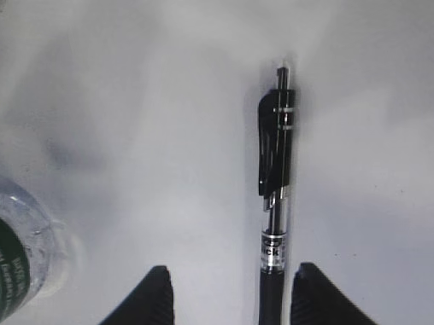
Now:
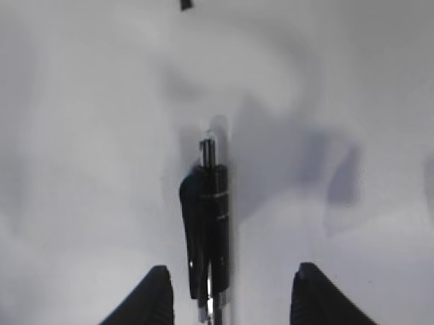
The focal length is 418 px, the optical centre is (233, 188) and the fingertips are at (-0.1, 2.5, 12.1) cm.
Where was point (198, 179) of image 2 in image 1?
[273, 97]
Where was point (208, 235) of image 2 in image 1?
[277, 140]
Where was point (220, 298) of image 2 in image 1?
[281, 193]
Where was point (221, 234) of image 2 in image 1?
[287, 141]
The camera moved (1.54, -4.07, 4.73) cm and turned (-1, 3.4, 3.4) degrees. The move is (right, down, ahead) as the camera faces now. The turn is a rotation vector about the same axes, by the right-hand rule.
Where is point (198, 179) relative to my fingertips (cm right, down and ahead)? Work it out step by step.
Match in image 1: (273, 97)
Lens distortion: small
Without the rotation = (273, 97) rotated by (1, -3.4, -3.4) degrees = (243, 88)
Shift in y = 88 - 179 = -91 px
Pixels from centre = 88 - 188 = -100 px
Depth = (focal length * move down - pixels from centre * move ahead) / shift = (418 * (-4.07) - (-100) * 4.73) / (-91) = (-1701.26 - (-473)) / (-91) = -1228.26 / (-91) = 13.5 cm
Right of the camera = (x - centre x) * depth / focal length = (198 - 233) * 13.5 / 418 = -1.1 cm
Down from the camera = (y - centre y) * depth / focal length = (179 - 188) * 13.5 / 418 = -0.3 cm
From the fingertips = (right, down, depth) - fingertips = (-1.1, -0.3, 13.5) - (-0.1, 2.5, 12.1) = (-1.0, -2.8, 1.4) cm
If I closed now, would that point be between the fingertips? no
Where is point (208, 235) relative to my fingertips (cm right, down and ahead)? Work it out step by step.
Match in image 1: (277, 140)
Lens distortion: small
Without the rotation = (277, 140) rotated by (1, -3.4, -3.4) degrees = (249, 131)
Shift in y = 131 - 235 = -104 px
Pixels from centre = 131 - 188 = -57 px
Depth = (focal length * move down - pixels from centre * move ahead) / shift = (418 * (-4.07) - (-57) * 4.73) / (-104) = (-1701.26 - (-269.61)) / (-104) = -1431.65 / (-104) = 13.8 cm
Right of the camera = (x - centre x) * depth / focal length = (208 - 233) * 13.8 / 418 = -0.8 cm
Down from the camera = (y - centre y) * depth / focal length = (235 - 188) * 13.8 / 418 = 1.6 cm
From the fingertips = (right, down, depth) - fingertips = (-0.8, 1.6, 13.8) - (-0.1, 2.5, 12.1) = (-0.7, -0.9, 1.7) cm
If I closed now, would that point be between the fingertips? no
